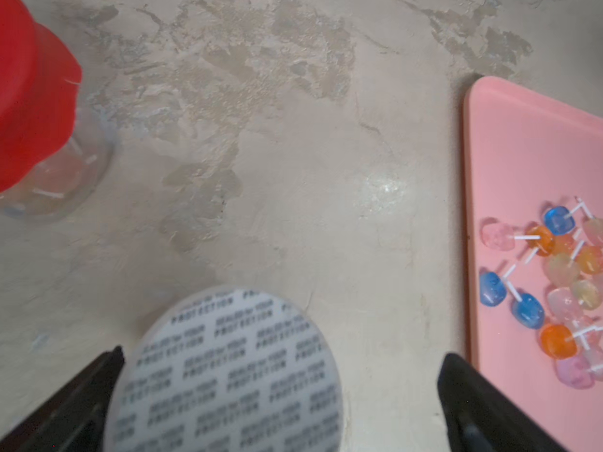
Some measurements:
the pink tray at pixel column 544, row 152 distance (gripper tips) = 32.6cm
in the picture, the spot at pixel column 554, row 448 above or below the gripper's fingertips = below
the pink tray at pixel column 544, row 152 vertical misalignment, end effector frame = down: 2.0cm
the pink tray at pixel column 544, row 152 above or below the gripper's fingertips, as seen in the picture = above
